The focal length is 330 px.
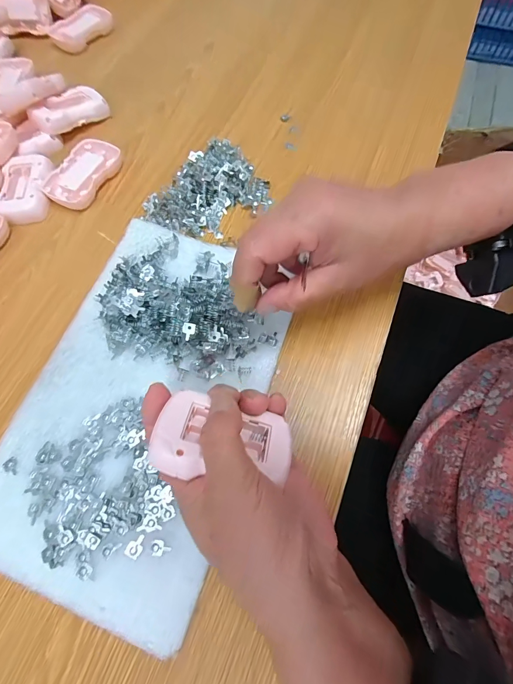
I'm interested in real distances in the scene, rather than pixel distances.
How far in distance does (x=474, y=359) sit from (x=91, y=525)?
1.329 feet

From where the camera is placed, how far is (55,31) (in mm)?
471

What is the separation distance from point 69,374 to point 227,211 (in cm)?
22.1

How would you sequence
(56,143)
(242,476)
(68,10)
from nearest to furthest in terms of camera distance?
1. (242,476)
2. (56,143)
3. (68,10)

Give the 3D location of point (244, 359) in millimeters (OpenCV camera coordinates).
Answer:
(-10, 15, 274)

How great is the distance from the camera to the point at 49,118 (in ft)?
1.225

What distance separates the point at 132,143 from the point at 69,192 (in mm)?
101

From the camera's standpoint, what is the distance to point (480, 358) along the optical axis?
0.371 meters

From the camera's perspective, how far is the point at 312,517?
0.612 ft

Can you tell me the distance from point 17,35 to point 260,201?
49.4 cm

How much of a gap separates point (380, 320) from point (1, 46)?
617 mm

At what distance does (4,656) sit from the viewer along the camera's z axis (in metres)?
0.223

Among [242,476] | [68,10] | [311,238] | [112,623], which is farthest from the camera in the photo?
[68,10]

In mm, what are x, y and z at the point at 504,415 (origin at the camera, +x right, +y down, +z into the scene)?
(202, 60, 268)

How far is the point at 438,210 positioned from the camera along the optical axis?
212mm

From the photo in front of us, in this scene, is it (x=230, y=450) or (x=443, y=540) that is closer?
(x=230, y=450)

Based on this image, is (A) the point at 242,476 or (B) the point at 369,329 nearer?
(A) the point at 242,476

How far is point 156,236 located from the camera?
0.326m

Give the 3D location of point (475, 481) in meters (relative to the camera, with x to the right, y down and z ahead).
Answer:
(0.166, 0.105, 0.249)

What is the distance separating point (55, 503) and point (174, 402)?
5.15 inches

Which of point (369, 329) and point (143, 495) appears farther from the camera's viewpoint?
point (369, 329)

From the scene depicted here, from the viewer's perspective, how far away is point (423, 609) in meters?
0.276

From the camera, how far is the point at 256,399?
0.206 m
